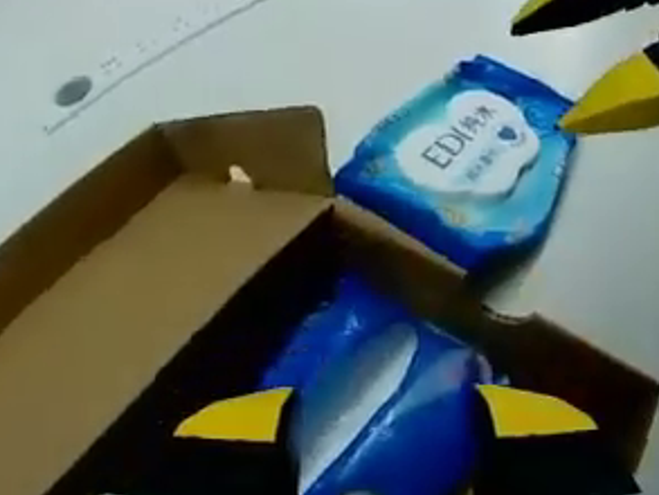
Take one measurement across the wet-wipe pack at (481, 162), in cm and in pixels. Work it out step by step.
Actual size ≈ 11.8 cm
Endpoints: (396, 111), (554, 206)
Apparent size = sqrt((554 - 396)^2 + (206 - 111)^2) = 184 px
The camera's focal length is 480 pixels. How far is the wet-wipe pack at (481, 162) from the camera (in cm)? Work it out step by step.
Distance = focal length * actual size / apparent size = 480 * 11.8 / 184 = 30.8 cm
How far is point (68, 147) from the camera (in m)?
0.32
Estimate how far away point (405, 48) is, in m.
0.43
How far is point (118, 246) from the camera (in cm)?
23.9
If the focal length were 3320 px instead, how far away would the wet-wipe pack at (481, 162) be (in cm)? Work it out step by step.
Distance = focal length * actual size / apparent size = 3320 * 11.8 / 184 = 212.9 cm
